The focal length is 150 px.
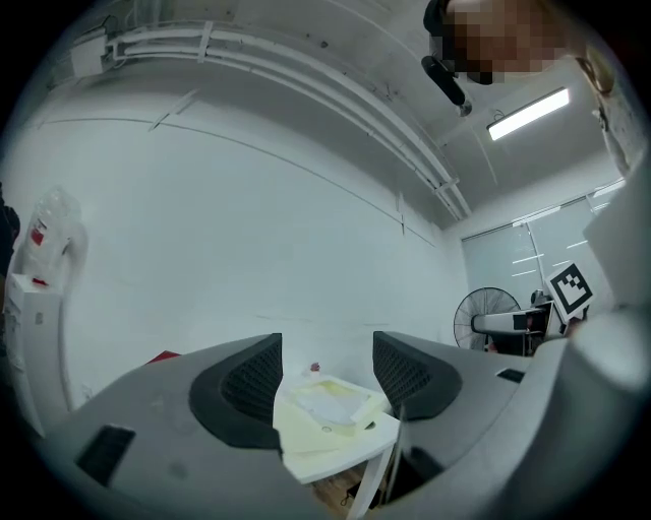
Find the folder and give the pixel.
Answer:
(315, 427)

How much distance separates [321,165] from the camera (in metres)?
1.228

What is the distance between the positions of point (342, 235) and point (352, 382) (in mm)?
1057

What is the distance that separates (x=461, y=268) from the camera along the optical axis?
206.1 centimetres

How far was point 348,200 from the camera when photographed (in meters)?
1.275

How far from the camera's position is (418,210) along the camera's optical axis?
209.8 centimetres

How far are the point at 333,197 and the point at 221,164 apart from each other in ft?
2.773

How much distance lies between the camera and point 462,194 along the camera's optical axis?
2210mm

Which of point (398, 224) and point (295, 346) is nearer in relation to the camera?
point (295, 346)

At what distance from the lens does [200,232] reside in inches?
25.81

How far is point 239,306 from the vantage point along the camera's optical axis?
0.680 m

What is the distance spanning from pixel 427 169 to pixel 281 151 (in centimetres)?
168.2

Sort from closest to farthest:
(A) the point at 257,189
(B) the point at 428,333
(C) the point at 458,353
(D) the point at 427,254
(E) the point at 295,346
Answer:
(C) the point at 458,353 < (E) the point at 295,346 < (A) the point at 257,189 < (B) the point at 428,333 < (D) the point at 427,254

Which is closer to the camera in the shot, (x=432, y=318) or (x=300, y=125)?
(x=300, y=125)

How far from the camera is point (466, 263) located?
202.2 cm

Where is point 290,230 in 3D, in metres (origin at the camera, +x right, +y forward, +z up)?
(-0.229, 0.927, 0.184)

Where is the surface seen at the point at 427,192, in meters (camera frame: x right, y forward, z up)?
(1.958, 2.545, 1.316)

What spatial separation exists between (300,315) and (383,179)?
1859 millimetres
